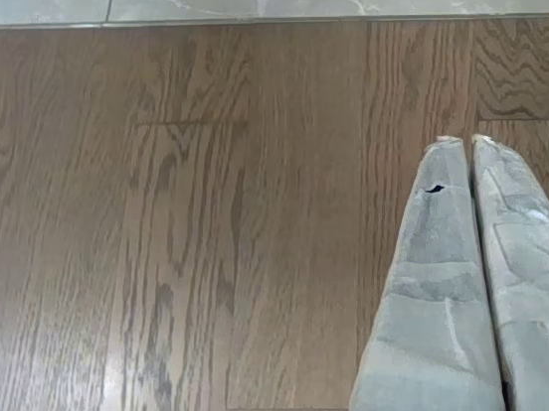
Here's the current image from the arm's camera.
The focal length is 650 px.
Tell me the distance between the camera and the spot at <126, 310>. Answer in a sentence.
Relative to the camera, the spot at <126, 310> sits at a depth of 72.8 cm.
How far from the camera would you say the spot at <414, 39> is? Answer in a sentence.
In this image, the depth of the spot at <414, 39> is roughly 74.3 cm.
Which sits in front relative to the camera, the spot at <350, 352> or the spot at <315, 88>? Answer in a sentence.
Of the two, the spot at <350, 352> and the spot at <315, 88>, the one nearest the camera is the spot at <350, 352>.
